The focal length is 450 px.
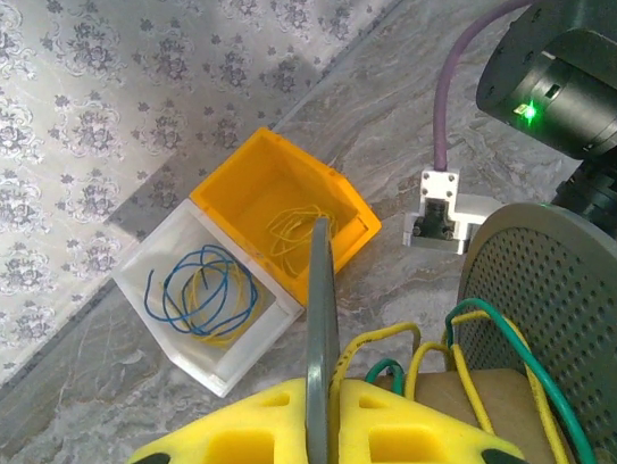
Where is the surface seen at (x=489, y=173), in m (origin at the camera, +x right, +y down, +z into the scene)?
(0.200, -0.065, 0.490)

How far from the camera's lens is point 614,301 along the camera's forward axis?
0.094m

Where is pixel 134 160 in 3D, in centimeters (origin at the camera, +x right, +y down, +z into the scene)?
(-20.9, -8.5, 53.8)

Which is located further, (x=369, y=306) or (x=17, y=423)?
(x=17, y=423)

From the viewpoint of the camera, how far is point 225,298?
0.489 meters

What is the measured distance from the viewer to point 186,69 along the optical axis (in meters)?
0.522

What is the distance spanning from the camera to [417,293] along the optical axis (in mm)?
453

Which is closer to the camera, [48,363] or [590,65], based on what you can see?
[590,65]

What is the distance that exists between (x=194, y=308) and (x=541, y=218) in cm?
45.5

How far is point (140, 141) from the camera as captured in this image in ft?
1.740

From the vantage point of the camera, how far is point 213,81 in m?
0.553

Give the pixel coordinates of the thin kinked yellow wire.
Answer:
(383, 332)

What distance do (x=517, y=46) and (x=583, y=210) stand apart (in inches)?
3.66

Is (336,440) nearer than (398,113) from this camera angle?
Yes

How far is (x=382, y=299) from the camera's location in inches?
18.22

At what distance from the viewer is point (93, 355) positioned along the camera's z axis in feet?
1.801

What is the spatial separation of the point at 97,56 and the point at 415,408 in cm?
48.7

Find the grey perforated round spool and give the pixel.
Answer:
(565, 306)

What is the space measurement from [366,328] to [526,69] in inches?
12.24
